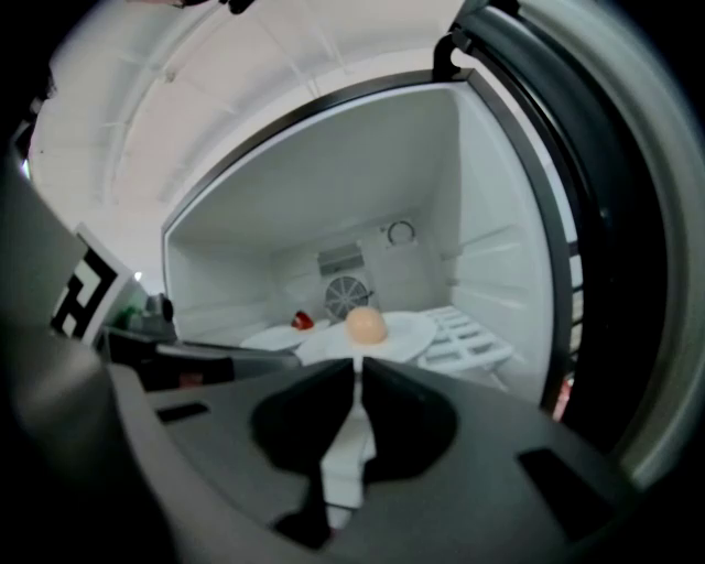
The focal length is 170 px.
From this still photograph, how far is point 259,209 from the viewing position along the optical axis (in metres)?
0.173

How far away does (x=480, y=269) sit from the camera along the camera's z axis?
0.422ft

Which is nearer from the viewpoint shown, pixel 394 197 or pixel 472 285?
pixel 472 285

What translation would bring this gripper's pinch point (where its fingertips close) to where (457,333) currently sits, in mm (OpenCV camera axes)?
(109, 2, 42)

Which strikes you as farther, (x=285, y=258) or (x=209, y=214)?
(x=285, y=258)

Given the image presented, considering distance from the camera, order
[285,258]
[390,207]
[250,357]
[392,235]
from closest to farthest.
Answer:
1. [250,357]
2. [390,207]
3. [392,235]
4. [285,258]

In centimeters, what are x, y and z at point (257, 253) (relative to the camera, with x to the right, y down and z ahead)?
(-20.7, -5.2, 31.1)

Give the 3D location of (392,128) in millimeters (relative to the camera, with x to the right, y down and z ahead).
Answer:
(28, -118, 101)

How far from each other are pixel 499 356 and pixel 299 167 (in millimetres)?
224

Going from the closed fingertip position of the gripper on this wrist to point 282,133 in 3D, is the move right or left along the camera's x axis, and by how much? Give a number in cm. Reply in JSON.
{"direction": "left", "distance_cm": 4.9}

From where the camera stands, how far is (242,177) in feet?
0.387

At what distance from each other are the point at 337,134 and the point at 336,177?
0.172 feet

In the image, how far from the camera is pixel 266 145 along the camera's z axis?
9.8cm

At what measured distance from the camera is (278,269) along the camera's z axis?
1.123 feet

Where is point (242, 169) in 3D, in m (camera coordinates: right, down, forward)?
(-0.097, -0.094, 0.109)

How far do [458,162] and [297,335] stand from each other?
0.992 feet

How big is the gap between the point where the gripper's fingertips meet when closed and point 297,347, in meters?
0.122

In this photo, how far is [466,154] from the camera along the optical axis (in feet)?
0.307

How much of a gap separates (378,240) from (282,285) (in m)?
0.224

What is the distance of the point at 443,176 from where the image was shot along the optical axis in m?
0.146

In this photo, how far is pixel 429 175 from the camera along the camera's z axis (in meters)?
0.162

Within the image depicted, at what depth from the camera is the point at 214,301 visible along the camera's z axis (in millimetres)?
212

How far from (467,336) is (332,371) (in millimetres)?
129

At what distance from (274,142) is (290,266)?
262 mm

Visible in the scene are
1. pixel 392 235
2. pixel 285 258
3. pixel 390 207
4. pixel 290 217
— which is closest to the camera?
pixel 290 217

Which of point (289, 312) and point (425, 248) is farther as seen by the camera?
point (289, 312)

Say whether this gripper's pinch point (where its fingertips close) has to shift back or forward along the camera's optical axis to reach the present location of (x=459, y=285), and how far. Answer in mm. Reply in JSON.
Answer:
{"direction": "forward", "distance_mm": 83}
